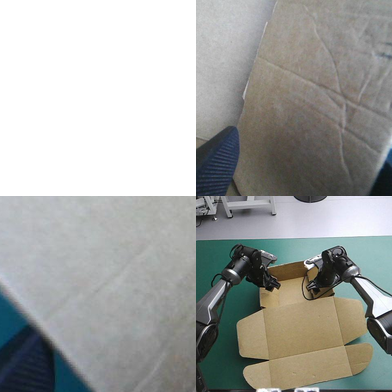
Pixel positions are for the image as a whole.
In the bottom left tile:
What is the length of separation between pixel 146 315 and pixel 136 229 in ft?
0.09

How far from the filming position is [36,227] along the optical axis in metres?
0.11

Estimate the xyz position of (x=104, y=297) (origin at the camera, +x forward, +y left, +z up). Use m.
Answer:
(0.119, -0.002, -0.001)

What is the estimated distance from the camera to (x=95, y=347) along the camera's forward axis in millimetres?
114

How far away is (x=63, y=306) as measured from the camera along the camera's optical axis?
4.40 inches

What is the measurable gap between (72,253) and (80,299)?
0.01 meters

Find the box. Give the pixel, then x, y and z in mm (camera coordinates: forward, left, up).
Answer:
[126, 250], at (127, -8, 13)

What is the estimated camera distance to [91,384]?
0.368 feet

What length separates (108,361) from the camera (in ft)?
0.38

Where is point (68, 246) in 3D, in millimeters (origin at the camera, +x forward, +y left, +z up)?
(116, 8, 13)

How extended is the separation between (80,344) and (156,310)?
0.03 metres

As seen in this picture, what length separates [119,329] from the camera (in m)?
0.12

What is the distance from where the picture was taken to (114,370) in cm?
11.6

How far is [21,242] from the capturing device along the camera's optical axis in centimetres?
10.9

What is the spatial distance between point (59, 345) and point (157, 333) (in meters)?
0.03
